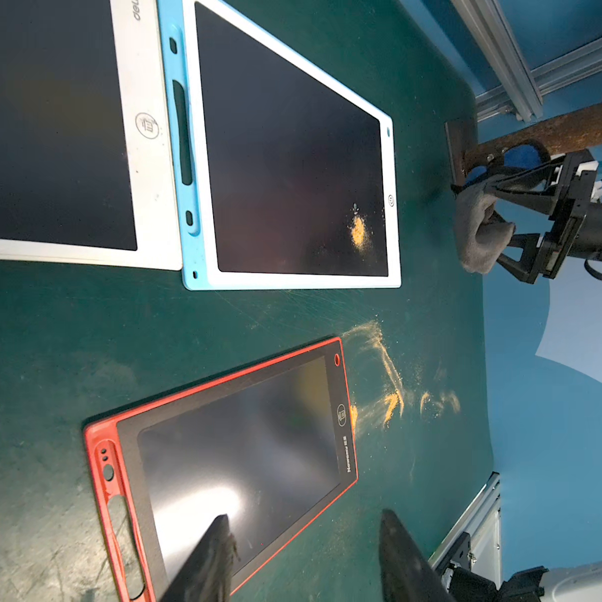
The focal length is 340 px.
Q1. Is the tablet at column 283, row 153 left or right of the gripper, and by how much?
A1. 1.8cm to the left

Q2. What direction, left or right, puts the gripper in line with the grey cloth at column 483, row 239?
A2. right

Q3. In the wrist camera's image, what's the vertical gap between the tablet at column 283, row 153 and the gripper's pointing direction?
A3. 7.7cm up

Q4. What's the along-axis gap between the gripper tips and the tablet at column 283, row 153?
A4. 23.8cm

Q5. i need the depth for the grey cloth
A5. 41.2cm

